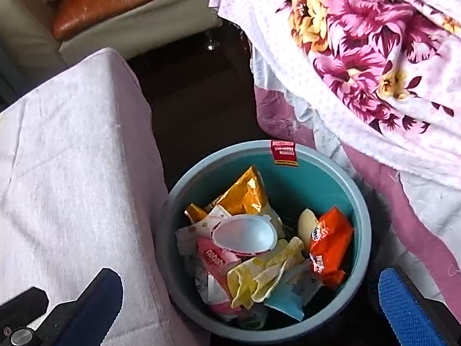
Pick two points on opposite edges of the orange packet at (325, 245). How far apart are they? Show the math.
Actual size ≈ 4.0 cm
Endpoints: (310, 243), (346, 249)
Size in the image = √((346 − 310)² + (249 − 243)²) = 36 px
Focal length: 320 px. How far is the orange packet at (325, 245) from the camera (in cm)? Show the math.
Depth = focal length × actual size ÷ size in the image = 320 × 4.0 ÷ 36 = 35.6 cm
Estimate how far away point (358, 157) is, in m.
0.383
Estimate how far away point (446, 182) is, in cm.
23.5
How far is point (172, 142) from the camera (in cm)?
107.8
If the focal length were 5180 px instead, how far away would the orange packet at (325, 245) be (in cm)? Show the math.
Depth = focal length × actual size ÷ size in the image = 5180 × 4.0 ÷ 36 = 575.6 cm
